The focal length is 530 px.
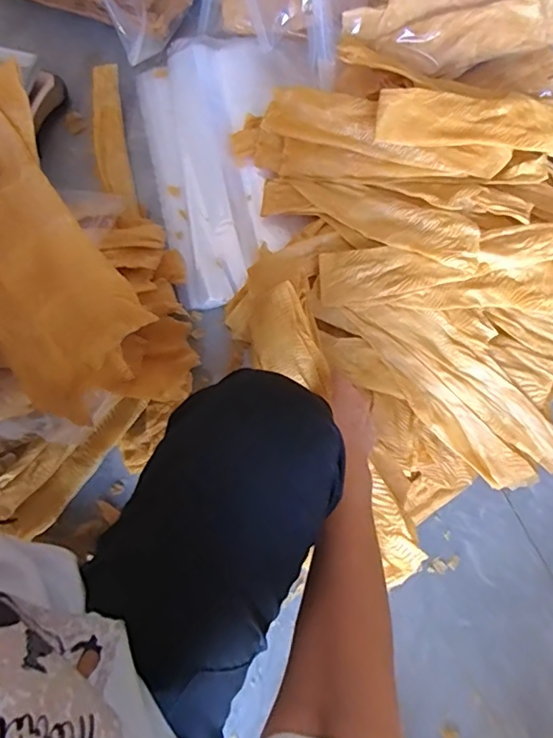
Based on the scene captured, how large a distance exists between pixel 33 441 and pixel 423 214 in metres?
0.621

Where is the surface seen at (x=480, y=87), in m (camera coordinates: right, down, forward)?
(0.313, -0.432, 0.759)

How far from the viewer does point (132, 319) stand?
1.437 feet

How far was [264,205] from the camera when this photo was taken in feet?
2.600

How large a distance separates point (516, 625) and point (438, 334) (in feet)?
1.223

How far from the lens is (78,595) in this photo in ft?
1.396

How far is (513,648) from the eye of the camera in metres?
0.722

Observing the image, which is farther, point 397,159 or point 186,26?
point 186,26

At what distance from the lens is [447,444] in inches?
28.64

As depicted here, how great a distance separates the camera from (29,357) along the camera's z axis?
43.1 centimetres

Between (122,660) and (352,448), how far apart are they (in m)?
0.264

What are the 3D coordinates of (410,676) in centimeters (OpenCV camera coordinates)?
(17.0, 38.3, 74.3)

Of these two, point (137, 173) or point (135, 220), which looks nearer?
point (135, 220)

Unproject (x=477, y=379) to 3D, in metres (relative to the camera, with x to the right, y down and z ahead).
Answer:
(0.259, 0.009, 0.696)

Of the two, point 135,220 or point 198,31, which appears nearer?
point 135,220

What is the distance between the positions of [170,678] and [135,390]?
0.363 m

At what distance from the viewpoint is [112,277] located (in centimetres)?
42.2

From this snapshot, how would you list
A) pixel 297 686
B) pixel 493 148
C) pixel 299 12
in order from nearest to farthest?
pixel 297 686, pixel 493 148, pixel 299 12

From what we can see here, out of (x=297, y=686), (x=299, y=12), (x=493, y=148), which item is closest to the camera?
(x=297, y=686)

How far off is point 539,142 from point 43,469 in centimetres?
79.8

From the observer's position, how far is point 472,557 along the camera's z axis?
741 mm

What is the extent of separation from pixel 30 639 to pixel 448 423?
21.37 inches

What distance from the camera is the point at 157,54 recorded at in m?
0.811
